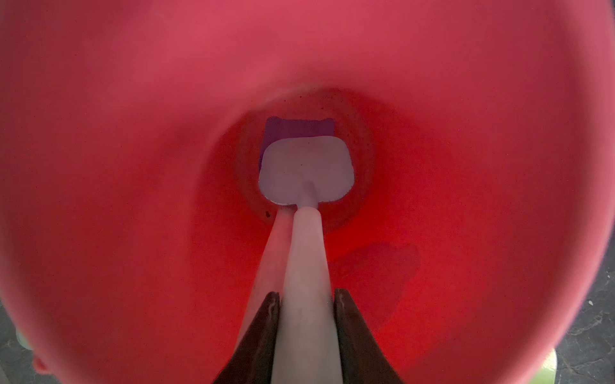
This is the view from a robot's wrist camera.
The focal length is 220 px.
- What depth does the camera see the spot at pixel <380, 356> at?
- 6.3 cm
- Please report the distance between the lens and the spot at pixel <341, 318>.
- 7.8 cm
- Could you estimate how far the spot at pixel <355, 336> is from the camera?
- 6.9 cm
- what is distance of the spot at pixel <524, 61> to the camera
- 6.0 cm
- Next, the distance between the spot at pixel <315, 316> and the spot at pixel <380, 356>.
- 2.4 cm
